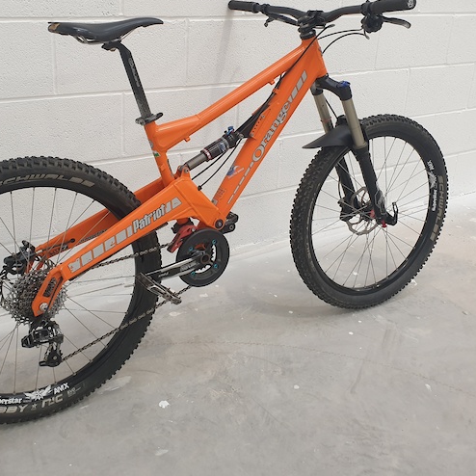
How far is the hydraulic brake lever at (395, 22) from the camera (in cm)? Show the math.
Edges: (382, 17), (411, 25)
Actual size ≈ 7.2 cm
Apparent size = √((411 - 382)² + (25 - 17)²) = 30 px
Focal length ≈ 580 px
Depth = focal length · actual size / apparent size = 580 · 7.2 / 30 = 139.2 cm
